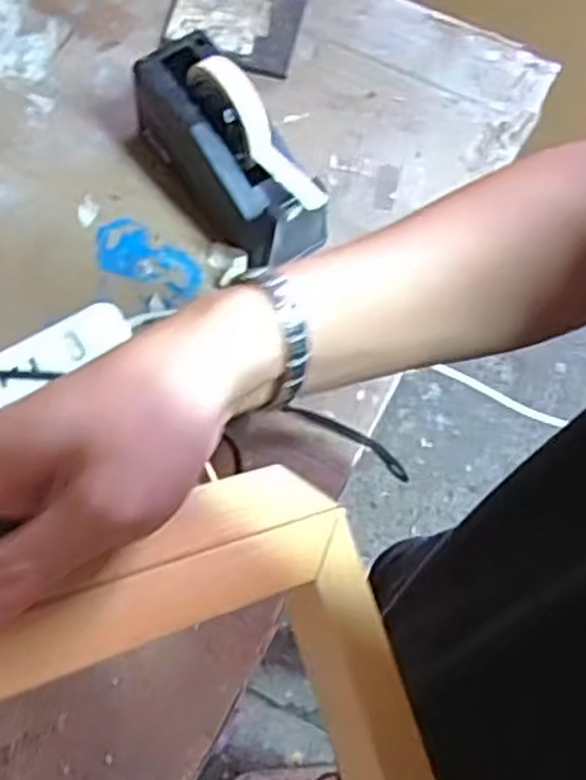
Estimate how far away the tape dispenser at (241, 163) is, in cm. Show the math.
Endpoints: (155, 49), (297, 258)
Actual size ≈ 21.9 cm
Apparent size = sqrt((297 - 155)^2 + (258 - 49)^2) = 253 px
Focal length ≈ 800 px
Distance = focal length * actual size / apparent size = 800 * 21.9 / 253 = 69.2 cm
